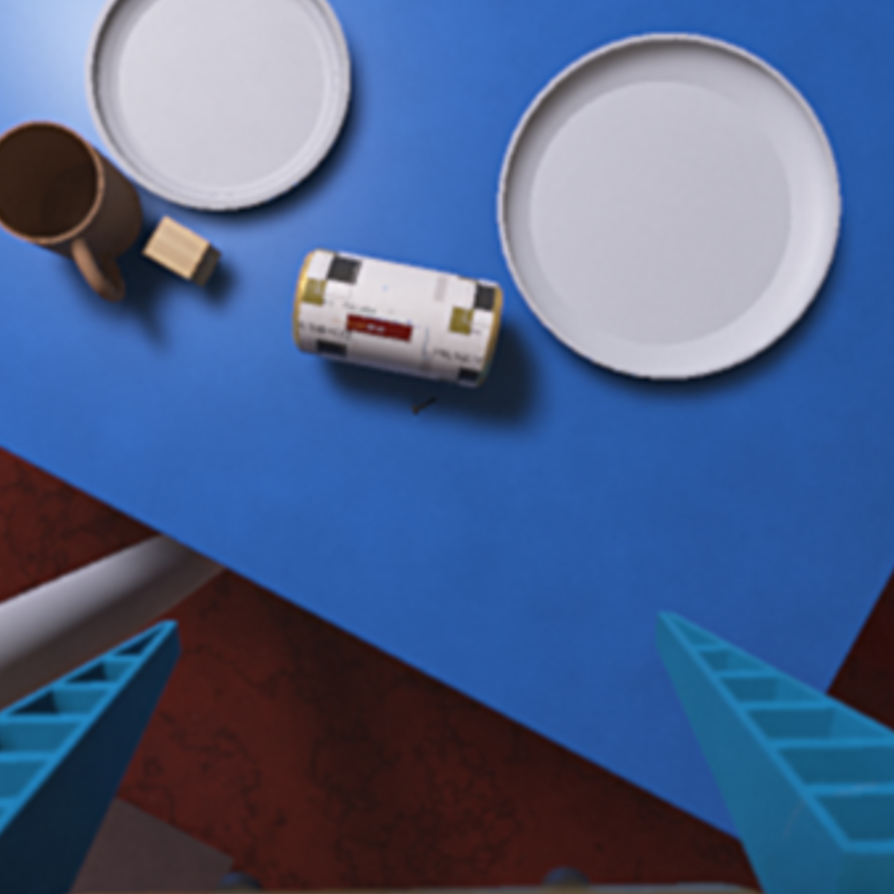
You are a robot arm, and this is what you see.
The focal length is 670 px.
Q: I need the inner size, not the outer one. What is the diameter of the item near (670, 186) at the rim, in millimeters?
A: 219 mm
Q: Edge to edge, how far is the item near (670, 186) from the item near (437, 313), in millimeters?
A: 15 mm
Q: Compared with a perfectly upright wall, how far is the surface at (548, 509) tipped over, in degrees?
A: 90 degrees
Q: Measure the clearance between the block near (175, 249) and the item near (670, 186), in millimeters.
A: 187 mm
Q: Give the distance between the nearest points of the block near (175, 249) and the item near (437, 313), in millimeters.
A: 68 mm
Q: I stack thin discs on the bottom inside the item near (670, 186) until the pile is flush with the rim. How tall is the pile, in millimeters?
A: 15 mm
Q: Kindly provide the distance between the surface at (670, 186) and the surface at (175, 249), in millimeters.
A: 331 mm
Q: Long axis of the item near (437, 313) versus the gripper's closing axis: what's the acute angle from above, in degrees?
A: 12 degrees
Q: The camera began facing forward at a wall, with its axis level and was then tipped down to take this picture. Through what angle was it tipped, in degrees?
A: 87 degrees
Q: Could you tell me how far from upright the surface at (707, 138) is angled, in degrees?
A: 90 degrees
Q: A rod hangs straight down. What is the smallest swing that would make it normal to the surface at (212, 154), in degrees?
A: 0 degrees
